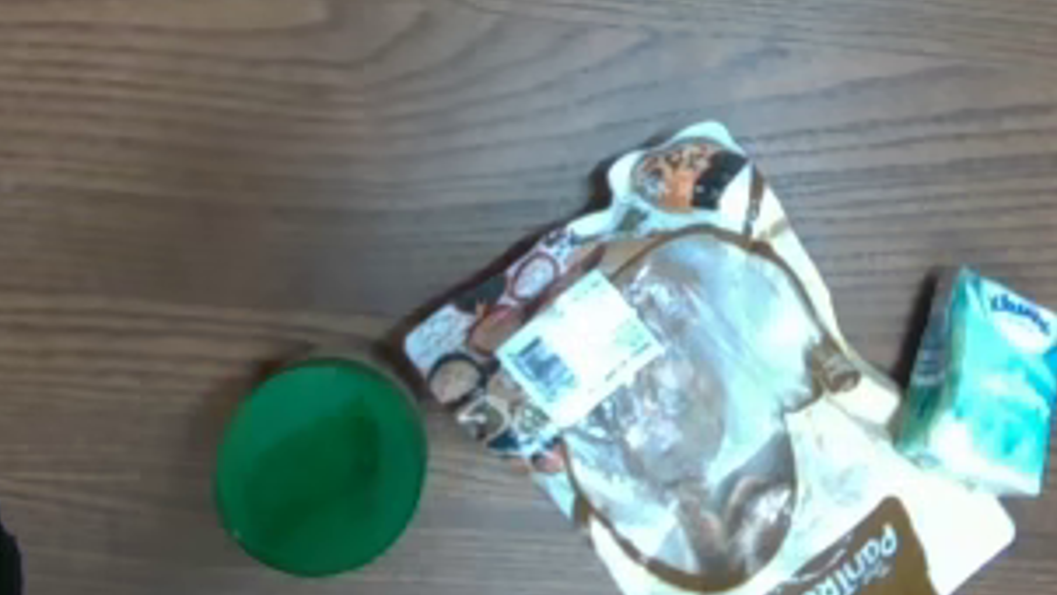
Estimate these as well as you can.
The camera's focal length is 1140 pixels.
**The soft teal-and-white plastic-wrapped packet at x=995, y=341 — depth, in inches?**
17.1 in

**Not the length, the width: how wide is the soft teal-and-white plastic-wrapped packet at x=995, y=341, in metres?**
0.054 m

